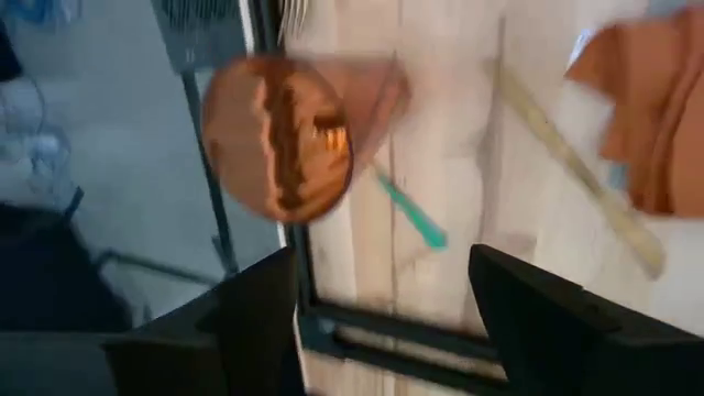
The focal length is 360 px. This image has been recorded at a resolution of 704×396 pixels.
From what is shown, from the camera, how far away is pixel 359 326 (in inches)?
16.01

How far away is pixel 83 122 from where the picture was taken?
5.762 feet

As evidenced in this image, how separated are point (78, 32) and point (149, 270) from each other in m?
1.28

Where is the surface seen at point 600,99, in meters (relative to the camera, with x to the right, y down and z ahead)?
(0.171, -0.071, 0.246)

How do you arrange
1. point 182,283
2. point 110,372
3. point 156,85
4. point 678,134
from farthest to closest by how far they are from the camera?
point 182,283 → point 156,85 → point 678,134 → point 110,372

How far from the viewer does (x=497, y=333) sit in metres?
0.09

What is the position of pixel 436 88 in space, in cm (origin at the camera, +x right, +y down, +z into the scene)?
(6.5, -9.0, 28.4)

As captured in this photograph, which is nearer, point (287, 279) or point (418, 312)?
point (287, 279)

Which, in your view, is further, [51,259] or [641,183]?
[51,259]

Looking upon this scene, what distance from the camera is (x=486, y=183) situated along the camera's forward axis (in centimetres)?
30.1

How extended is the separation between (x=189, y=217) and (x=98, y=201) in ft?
2.29

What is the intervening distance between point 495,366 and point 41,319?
2.49m

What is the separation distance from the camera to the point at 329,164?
172mm

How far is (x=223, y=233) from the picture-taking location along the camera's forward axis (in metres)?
1.69

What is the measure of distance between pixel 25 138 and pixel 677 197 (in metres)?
2.69

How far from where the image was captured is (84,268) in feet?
7.11

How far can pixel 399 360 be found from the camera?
0.41 metres

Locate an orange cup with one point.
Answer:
[278, 139]
